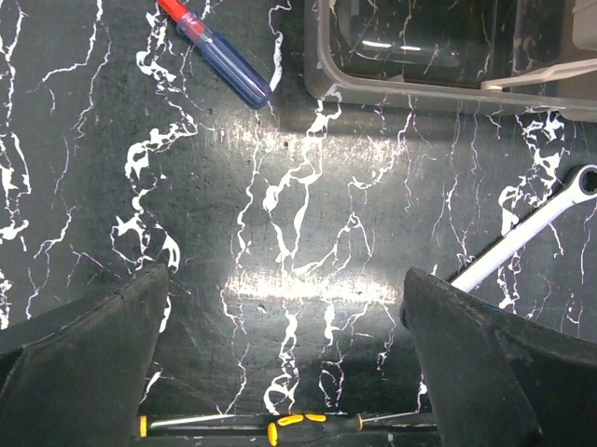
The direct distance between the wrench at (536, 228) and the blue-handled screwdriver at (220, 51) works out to 31.4 cm.
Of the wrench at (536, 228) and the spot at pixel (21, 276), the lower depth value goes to the spot at pixel (21, 276).
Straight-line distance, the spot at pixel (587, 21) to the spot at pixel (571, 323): 29.6 cm.
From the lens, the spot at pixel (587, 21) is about 21.7 cm away.
